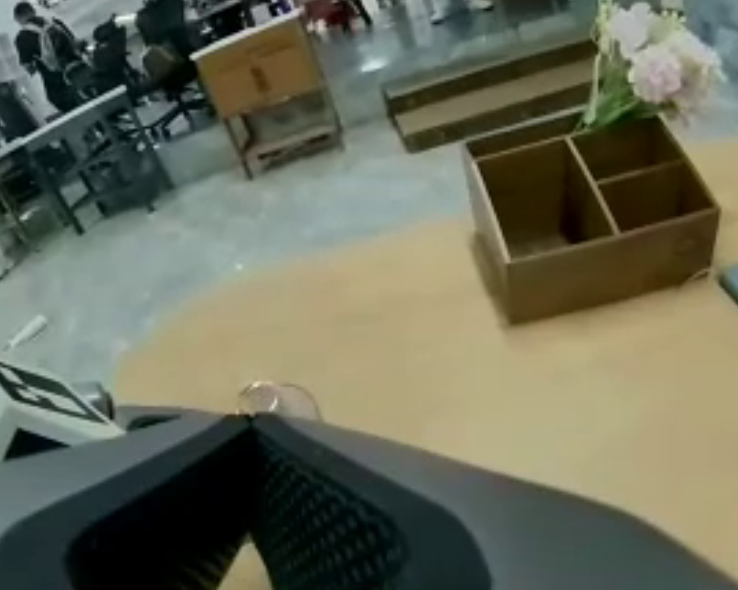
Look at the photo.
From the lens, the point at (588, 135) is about 15 inches away.
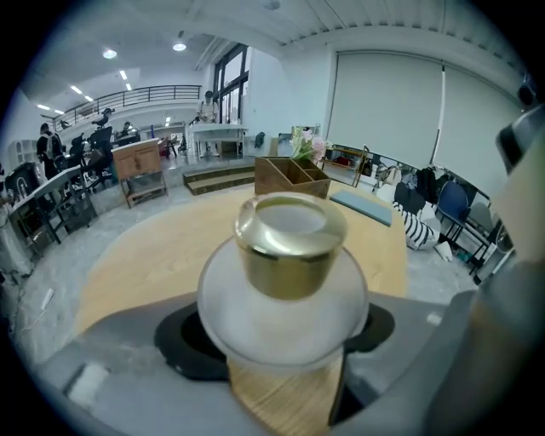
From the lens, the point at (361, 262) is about 8 inches away.
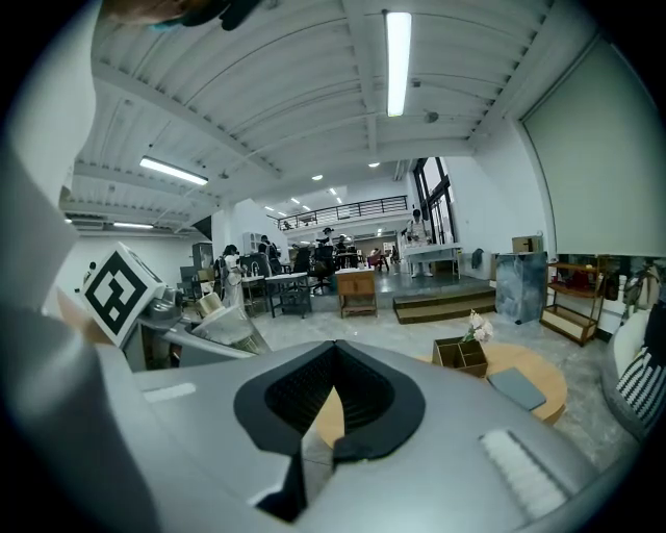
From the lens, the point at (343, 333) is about 74 inches away.
